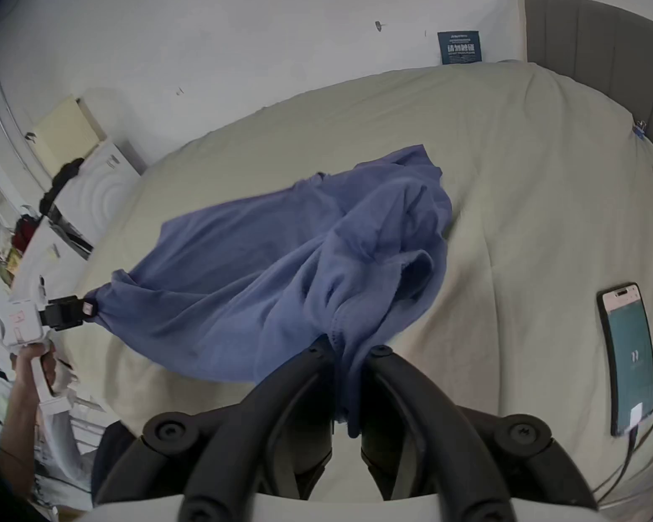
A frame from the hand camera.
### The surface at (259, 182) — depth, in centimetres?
The surface at (259, 182) sits about 45.4 centimetres away.

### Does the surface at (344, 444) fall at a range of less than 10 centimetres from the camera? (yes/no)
No.

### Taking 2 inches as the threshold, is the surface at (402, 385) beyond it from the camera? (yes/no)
Yes.

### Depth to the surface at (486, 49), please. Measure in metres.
The depth is 0.525 metres.

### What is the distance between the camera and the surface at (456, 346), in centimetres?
I'd estimate 18.6 centimetres.

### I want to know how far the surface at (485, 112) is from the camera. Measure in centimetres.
It's 32.8 centimetres away.

